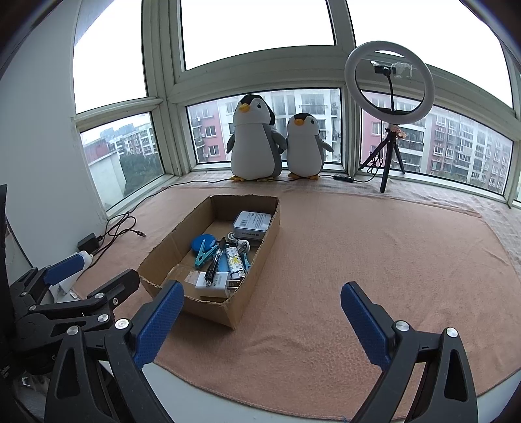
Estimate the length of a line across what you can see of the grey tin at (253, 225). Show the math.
True span ≈ 6.5 cm
Opposite edges: (233, 223), (268, 228)
Span in the image = √((268 − 233)² + (228 − 223)²) = 35 px
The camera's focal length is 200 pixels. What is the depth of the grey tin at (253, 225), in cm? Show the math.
Distance from the camera = focal length × true span / span in the image = 200 × 6.5 / 35 = 37.1 cm
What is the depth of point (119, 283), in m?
0.118
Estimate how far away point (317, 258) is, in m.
0.335
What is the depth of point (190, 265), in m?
0.348
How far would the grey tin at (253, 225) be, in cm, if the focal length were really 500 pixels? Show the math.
Distance from the camera = focal length × true span / span in the image = 500 × 6.5 / 35 = 92.9 cm
